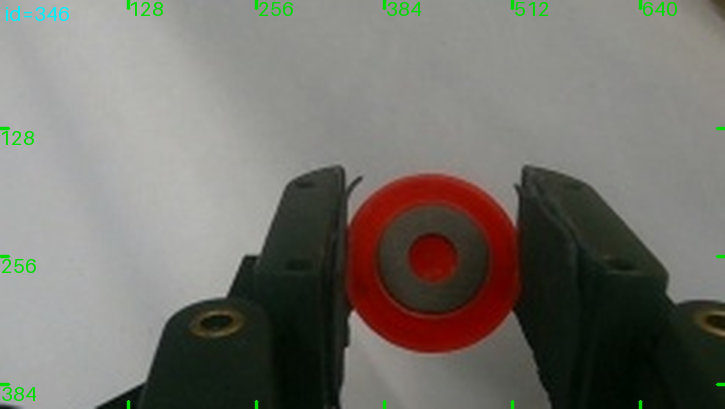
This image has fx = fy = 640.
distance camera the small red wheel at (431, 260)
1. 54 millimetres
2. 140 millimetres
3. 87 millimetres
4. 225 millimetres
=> 3
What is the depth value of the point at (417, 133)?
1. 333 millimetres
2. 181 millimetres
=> 2
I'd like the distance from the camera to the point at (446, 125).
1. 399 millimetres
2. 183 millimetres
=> 2
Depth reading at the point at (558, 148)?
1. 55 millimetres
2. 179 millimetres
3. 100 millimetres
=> 2
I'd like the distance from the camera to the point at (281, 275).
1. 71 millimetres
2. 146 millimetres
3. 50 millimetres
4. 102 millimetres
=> 1
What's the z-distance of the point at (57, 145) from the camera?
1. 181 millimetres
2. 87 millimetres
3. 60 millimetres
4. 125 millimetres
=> 1
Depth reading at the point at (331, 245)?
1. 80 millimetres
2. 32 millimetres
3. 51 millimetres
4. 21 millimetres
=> 1
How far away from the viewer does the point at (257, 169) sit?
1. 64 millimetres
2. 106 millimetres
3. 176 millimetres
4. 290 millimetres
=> 3
